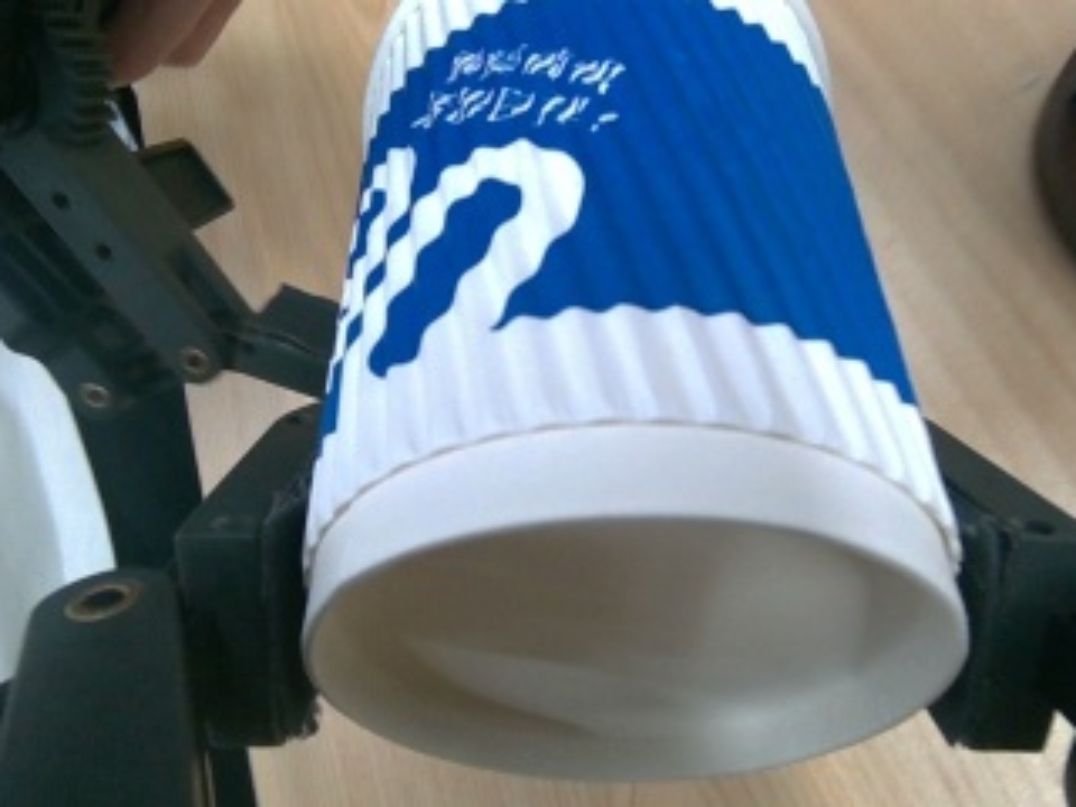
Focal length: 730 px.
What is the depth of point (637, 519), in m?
0.053
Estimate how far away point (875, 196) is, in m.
0.190
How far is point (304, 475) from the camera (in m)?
0.078
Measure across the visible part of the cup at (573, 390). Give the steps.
True size ≈ 5.5 cm
Opposite edges: (327, 390), (912, 390)
Size in the image = 912 - 327 = 585 px
